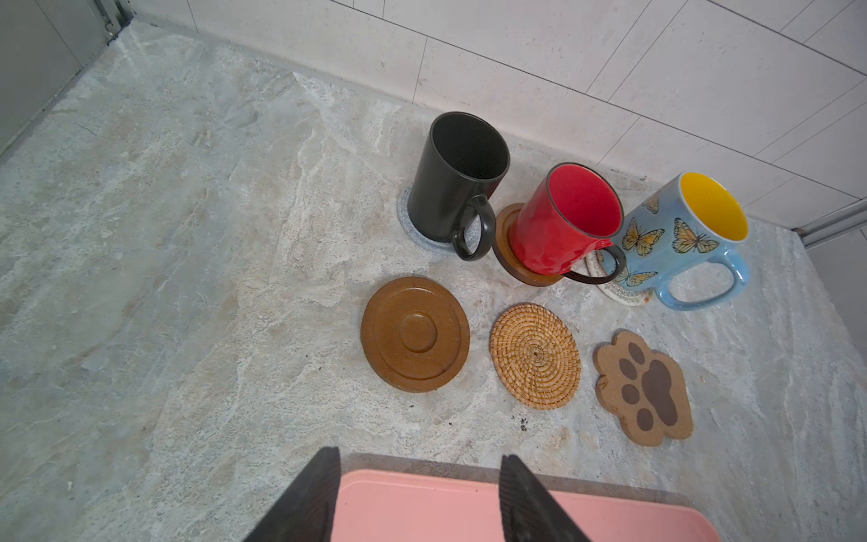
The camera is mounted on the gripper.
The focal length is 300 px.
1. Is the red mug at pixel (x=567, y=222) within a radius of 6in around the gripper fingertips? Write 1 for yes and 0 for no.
0
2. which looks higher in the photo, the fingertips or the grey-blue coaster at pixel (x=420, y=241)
the grey-blue coaster at pixel (x=420, y=241)
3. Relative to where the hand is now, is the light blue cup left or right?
right
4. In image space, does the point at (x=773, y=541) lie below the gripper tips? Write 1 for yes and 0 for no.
1
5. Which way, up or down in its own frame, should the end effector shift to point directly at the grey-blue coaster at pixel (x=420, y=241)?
down
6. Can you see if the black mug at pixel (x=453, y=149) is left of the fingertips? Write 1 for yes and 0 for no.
0
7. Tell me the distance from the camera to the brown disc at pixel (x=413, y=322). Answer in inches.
about 12.2in
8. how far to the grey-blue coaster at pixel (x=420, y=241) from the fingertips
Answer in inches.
about 10.8in
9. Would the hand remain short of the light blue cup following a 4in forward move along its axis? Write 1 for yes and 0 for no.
1
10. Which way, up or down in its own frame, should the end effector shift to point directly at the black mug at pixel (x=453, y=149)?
up
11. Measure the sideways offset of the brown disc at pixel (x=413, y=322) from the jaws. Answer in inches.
0.1in to the left
